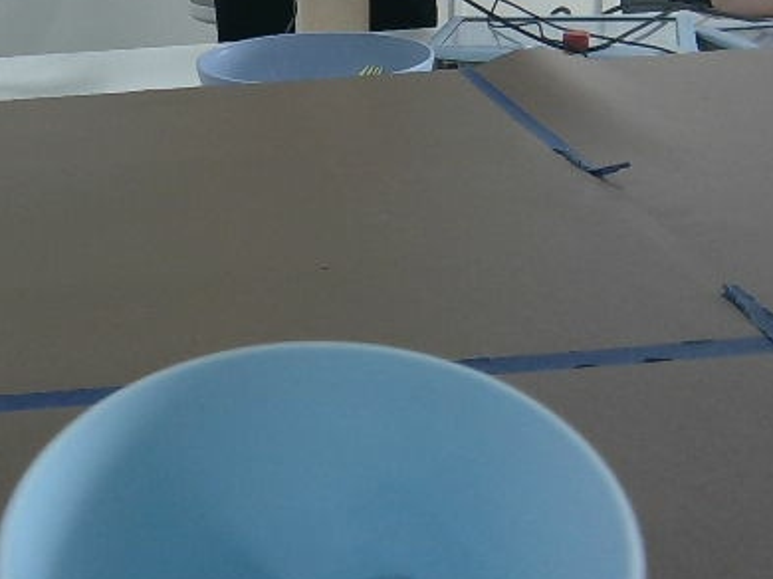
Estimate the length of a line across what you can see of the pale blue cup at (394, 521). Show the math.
Actual size ≈ 8.4 cm
Edge pixels: (2, 521), (635, 521)
Apparent size = 635 - 2 = 633 px
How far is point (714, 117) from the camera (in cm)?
53.3
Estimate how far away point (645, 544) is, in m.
0.23
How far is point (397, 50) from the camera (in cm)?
81.3
